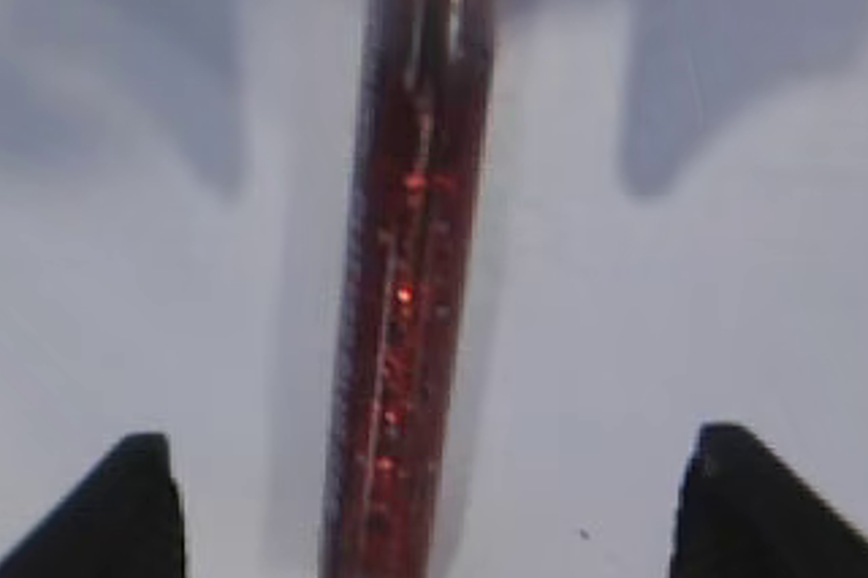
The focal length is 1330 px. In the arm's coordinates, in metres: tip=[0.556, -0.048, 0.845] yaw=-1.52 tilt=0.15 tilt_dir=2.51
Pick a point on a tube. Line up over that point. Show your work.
Tube: at (416, 213)
Spot straight below the gripper: (446, 248)
Gap right in the image ≈ -0.004 m
Gap up in the image ≈ 0.004 m
Image right, in the arm's axes = (cos(yaw), sin(yaw)) = (cos(-1.52), sin(-1.52)) = (0.051, -0.999)
Image up, in the arm's axes = (-sin(yaw), cos(yaw)) = (0.999, 0.051)
Move = gap right * image right + gap up * image up = -0.004 * (0.051, -0.999) + 0.004 * (0.999, 0.051) = (0.004, 0.004) m
New position = tip + move = (0.556, -0.048) + (0.004, 0.004) = (0.560, -0.044) m
Distance to move = sqrt(0.004^2 + 0.004^2) = 0.006 m
Lined up before the move (within 0.02 m)? 0.006 < 0.02, so yes
